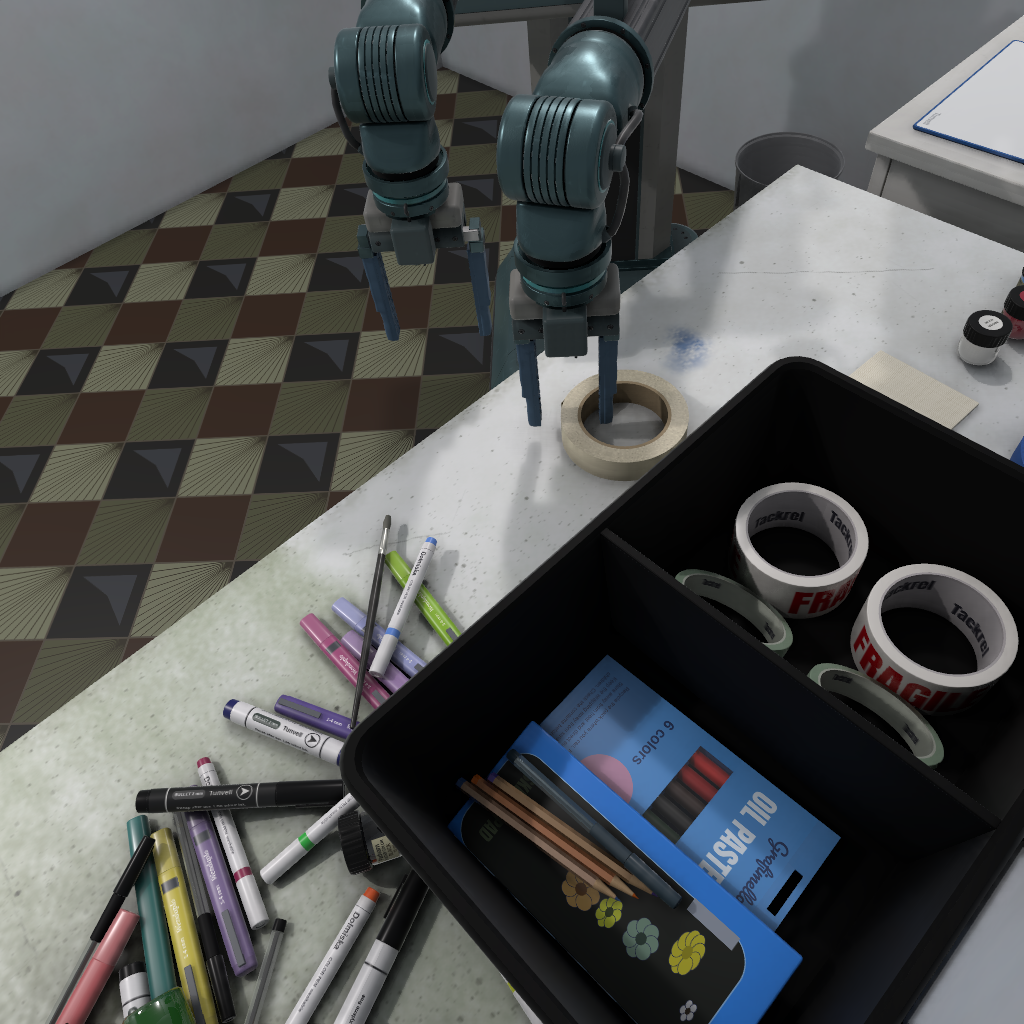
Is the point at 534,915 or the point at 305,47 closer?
the point at 534,915

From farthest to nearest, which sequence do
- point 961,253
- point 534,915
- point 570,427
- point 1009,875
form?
point 961,253 > point 570,427 > point 534,915 > point 1009,875

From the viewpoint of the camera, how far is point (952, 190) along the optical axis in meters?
0.912

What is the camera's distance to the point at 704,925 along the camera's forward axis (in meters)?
0.462

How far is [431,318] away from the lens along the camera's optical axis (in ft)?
6.674

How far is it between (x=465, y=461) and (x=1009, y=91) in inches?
31.32

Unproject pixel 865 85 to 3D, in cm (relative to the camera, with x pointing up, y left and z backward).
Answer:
(95.4, -79.0, -180.8)

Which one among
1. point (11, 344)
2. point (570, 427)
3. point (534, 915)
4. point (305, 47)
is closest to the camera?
point (534, 915)

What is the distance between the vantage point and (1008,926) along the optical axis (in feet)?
1.059

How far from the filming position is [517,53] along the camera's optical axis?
2.541m

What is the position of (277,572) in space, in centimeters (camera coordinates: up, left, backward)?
(-5.0, 19.5, -67.4)

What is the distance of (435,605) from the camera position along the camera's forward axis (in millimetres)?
630

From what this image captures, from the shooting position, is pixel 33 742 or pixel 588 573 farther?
pixel 33 742

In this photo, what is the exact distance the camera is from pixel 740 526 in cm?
60.1

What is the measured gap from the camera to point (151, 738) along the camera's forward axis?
59.5cm

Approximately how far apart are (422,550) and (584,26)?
39.3 cm

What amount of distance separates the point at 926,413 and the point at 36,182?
2.317 m

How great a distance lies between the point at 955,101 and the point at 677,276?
1.373ft

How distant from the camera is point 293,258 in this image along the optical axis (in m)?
2.238

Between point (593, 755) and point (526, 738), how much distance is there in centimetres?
4.6

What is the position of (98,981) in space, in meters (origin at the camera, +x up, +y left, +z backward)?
(-0.282, 0.248, -0.486)

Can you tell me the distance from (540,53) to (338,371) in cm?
86.6

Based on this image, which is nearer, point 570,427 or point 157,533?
point 570,427
